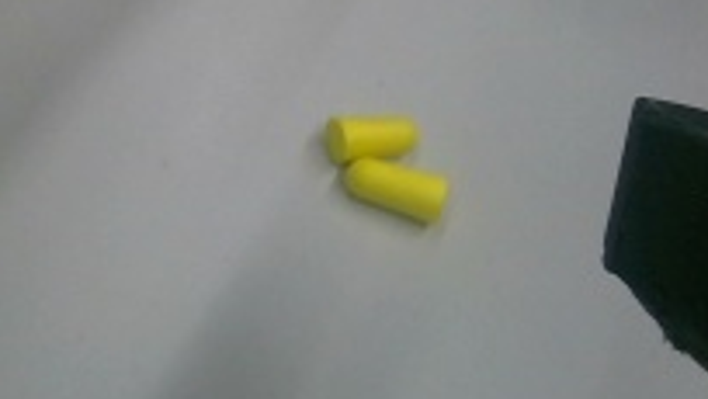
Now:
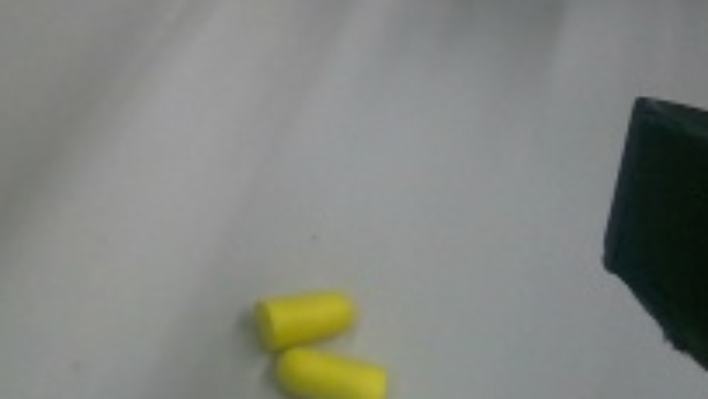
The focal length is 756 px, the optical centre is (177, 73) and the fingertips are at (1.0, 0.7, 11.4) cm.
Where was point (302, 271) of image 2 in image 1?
[368, 105]
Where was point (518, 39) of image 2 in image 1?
out of view
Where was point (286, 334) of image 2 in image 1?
[356, 146]
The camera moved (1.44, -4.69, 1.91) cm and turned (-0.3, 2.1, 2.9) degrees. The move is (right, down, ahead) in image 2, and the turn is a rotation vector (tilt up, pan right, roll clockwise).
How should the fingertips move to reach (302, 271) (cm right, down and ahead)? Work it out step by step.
Same point in image 1: (368, 105)
Lens distortion: small
Corrected for the turn = (368, 105) rotated by (0.3, -2.1, -2.9) degrees = (340, 92)
Disparity in y = 92 - 271 = -179 px
Pixels from centre = 92 - 73 = 19 px
Depth = (focal length * move down - pixels from centre * move ahead) / disparity = (756 * (-4.69) - 19 * 1.91) / (-179) = (-3545.64 - 36.29) / (-179) = -3581.93 / (-179) = 20.0 cm
Right of the camera = (x - centre x) * depth / focal length = (302 - 177) * 20.0 / 756 = 3.3 cm
Down from the camera = (y - centre y) * depth / focal length = (271 - 73) * 20.0 / 756 = 5.2 cm
From the fingertips = (right, down, depth) - fingertips = (3.3, 5.2, 20.0) - (1.0, 0.7, 11.4) = (2.3, 4.5, 8.6) cm
If I closed now, would that point be between the fingertips? no
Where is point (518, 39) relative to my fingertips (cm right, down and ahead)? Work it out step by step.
Same point in image 1: out of view, so can't triangulate
Estimated depth ~ 27.0 cm
Right of the camera = (x - centre x) * depth / focal length = (518 - 177) * 27.0 / 756 = 12.2 cm
Down from the camera = (y - centre y) * depth / focal length = (39 - 73) * 27.0 / 756 = -1.2 cm
From the fingertips = (right, down, depth) - fingertips = (12.2, -1.2, 27.0) - (1.0, 0.7, 11.4) = (11.2, -1.9, 15.6) cm
If I closed now, would that point be between the fingertips? no
